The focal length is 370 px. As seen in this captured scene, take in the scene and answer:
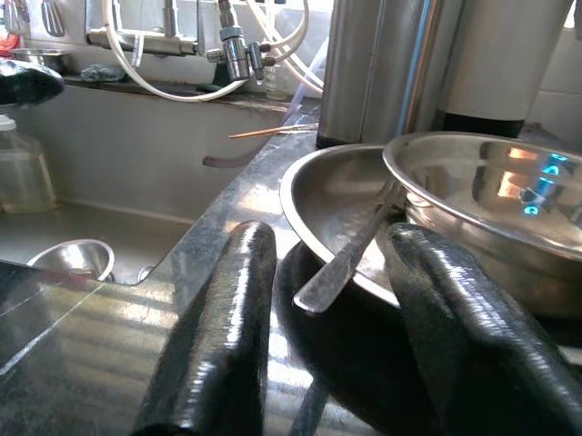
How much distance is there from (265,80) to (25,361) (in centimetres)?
49.9

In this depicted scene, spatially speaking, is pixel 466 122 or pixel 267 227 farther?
pixel 466 122

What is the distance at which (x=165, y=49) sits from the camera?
538 mm

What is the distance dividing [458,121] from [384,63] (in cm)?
15.3

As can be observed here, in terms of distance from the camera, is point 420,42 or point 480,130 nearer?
point 420,42

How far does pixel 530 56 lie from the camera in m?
0.365

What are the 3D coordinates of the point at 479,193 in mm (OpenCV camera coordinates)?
(109, -11, 204)

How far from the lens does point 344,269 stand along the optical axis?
109 mm

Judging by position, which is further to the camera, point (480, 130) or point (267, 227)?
point (480, 130)

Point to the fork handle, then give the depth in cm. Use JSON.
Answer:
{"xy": [350, 259], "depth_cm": 11.6}

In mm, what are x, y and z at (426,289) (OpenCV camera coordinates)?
(27, 15, 71)

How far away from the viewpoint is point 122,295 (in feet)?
0.501

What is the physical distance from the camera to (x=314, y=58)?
1.787 feet

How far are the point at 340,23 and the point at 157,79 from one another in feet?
1.307

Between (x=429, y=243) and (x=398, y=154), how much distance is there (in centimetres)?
11.7

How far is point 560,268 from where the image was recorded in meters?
0.123

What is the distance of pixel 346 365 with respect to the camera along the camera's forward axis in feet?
0.434

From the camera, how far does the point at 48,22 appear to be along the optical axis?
0.599 metres
